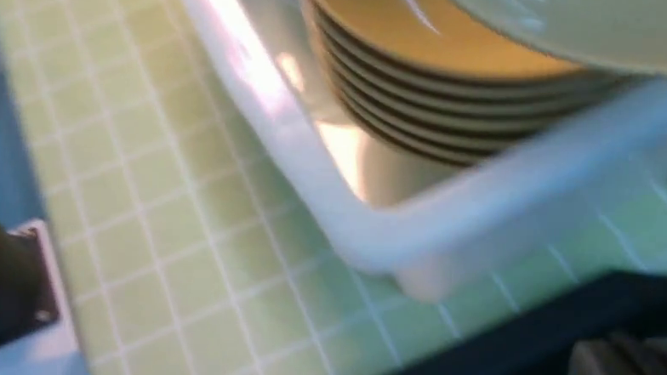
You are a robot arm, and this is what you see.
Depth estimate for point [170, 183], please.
551 millimeters
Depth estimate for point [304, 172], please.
362 millimeters
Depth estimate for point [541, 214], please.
412 millimeters
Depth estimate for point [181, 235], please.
526 millimeters
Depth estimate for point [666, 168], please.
449 millimeters
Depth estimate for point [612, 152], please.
350 millimeters
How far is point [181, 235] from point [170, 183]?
45 millimeters
